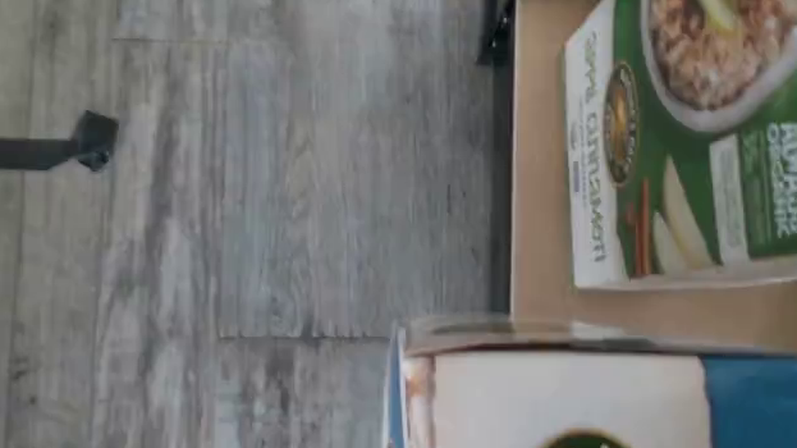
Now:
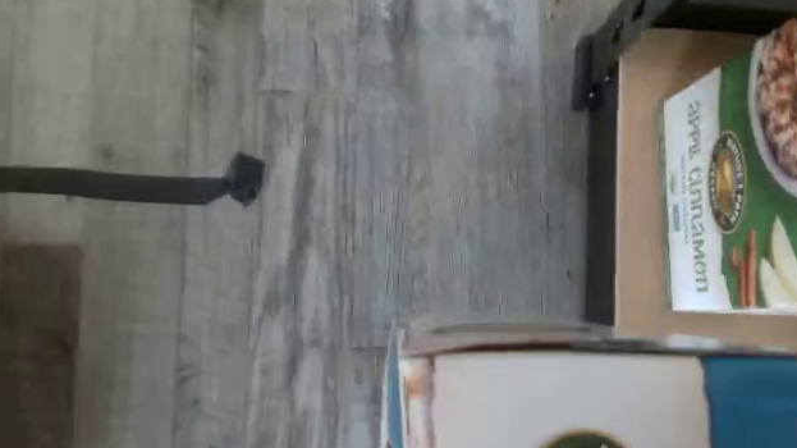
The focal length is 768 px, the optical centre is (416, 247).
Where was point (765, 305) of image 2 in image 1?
[659, 270]
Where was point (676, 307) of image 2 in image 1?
[577, 283]
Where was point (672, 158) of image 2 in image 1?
[572, 106]
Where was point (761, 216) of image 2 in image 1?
[653, 159]
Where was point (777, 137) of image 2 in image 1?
[668, 56]
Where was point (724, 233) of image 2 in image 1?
[618, 186]
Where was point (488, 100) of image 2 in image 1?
[381, 52]
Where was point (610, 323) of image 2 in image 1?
[507, 306]
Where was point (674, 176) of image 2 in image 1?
[574, 127]
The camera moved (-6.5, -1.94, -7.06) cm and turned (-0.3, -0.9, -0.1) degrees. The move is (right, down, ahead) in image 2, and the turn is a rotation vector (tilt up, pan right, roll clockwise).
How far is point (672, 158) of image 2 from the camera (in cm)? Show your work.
Match in image 1: (572, 106)
Lens distortion: small
Corrected for the turn = (572, 106) rotated by (0.3, 0.9, 0.1) degrees = (585, 102)
Shift in x = 585 - 672 = -87 px
Pixels from centre = 585 - 416 = 169 px
Depth = (focal length * move right - pixels from centre * move ahead) / shift = (768 * (-6.5) - 169 * (-7.06)) / (-87) = (-4992 - (-1193.14)) / (-87) = -3798.86 / (-87) = 43.7 cm
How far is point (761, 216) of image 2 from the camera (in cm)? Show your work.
Match in image 1: (653, 159)
Lens distortion: small
Corrected for the turn = (653, 159) rotated by (0.3, 0.9, 0.1) degrees = (667, 155)
Shift in x = 667 - 761 = -94 px
Pixels from centre = 667 - 416 = 251 px
Depth = (focal length * move right - pixels from centre * move ahead) / shift = (768 * (-6.5) - 251 * (-7.06)) / (-94) = (-4992 - (-1772.06)) / (-94) = -3219.94 / (-94) = 34.3 cm
